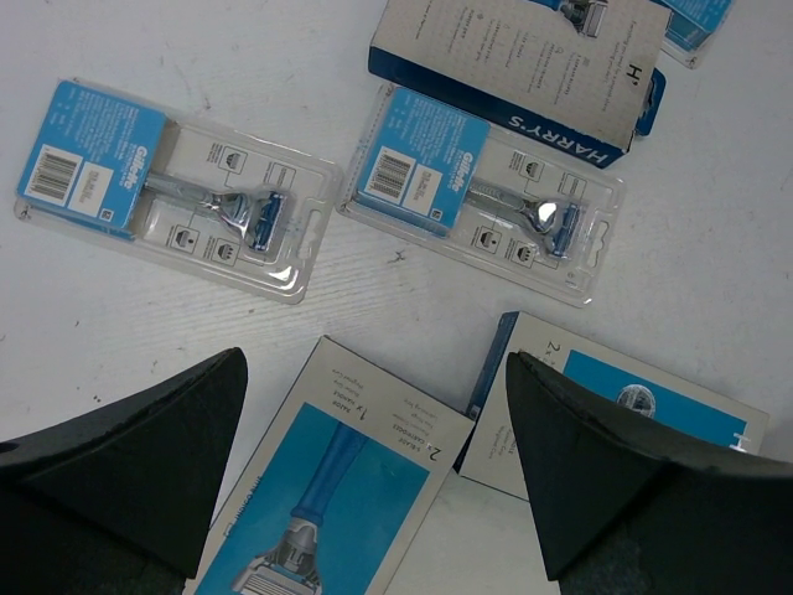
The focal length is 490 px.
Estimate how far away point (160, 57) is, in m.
0.333
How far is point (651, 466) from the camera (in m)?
0.066
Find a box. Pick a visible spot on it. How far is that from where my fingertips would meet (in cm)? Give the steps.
Where the fingertips would meet: at (377, 358), depth ≈ 14.9 cm
Box: at (328, 502), depth ≈ 29.2 cm
Forward = object depth − fingertip depth = 29.2 − 14.9 = 14.3 cm
Right of the fingertips ≈ -3.4 cm
Down from the fingertips ≈ 10.3 cm
Total distance = √(forward² + right² + down²) = √(14.3² + (-3.4)² + 10.3²) = 17.9 cm
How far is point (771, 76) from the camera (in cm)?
38.4
